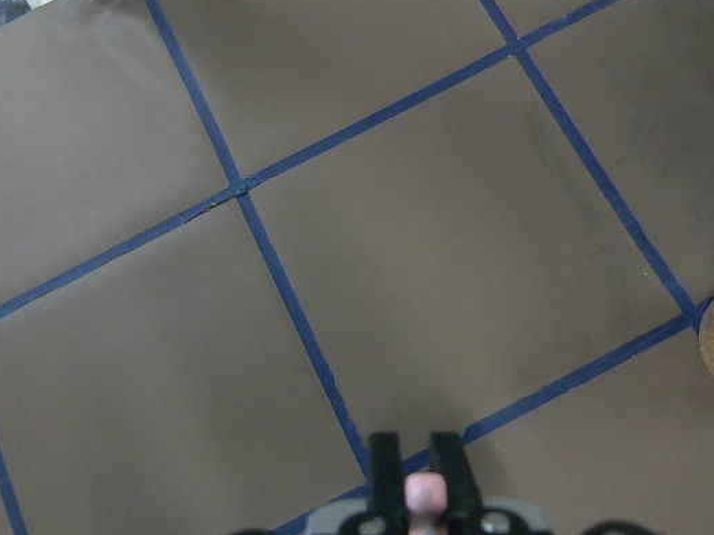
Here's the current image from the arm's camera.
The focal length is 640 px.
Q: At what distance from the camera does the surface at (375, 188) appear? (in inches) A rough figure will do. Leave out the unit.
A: 19
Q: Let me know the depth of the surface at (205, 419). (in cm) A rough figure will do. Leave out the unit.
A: 46
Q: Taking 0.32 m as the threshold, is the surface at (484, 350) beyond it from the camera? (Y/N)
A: Y
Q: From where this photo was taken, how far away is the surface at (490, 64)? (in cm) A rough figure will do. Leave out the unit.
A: 49
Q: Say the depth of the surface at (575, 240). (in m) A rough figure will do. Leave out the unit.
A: 0.45
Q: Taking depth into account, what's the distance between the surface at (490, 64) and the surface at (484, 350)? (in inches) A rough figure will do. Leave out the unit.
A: 9
